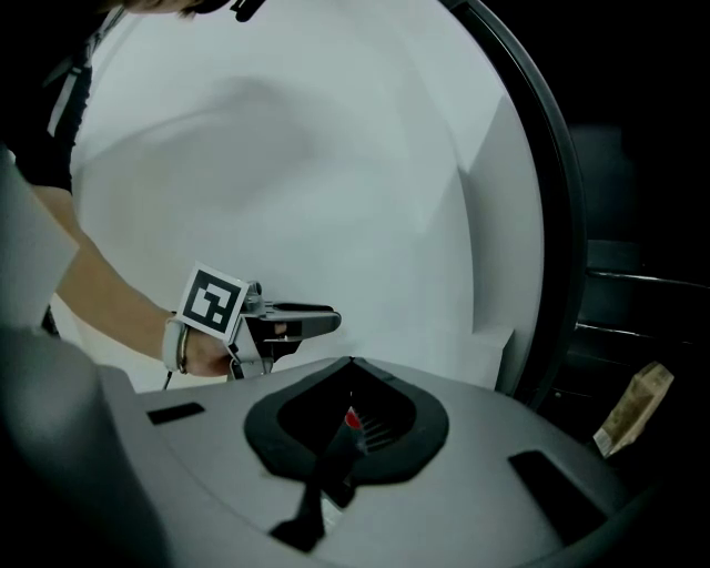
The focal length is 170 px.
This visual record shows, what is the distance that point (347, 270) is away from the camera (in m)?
0.39

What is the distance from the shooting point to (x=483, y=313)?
449 mm

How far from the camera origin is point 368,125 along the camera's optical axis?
0.38 metres

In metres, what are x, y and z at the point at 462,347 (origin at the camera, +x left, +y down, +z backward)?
(-0.346, 0.223, -0.460)

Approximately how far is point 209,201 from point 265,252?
0.15 metres

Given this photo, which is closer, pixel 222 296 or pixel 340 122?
pixel 222 296

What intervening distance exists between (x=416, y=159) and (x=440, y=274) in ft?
1.18

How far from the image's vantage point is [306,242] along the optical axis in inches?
13.15

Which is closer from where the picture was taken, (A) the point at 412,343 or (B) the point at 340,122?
(B) the point at 340,122

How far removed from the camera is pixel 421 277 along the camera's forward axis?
511mm

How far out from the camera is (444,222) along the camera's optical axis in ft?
1.39

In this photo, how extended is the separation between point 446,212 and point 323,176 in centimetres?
33.4

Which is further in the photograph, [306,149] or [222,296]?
[306,149]

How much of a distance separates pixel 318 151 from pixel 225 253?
0.30 meters

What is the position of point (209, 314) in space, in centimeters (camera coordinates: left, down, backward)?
(14.6, 3.6, -13.5)

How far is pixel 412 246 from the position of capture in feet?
1.58

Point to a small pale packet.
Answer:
(632, 405)

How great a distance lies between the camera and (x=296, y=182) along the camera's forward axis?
31.1 centimetres
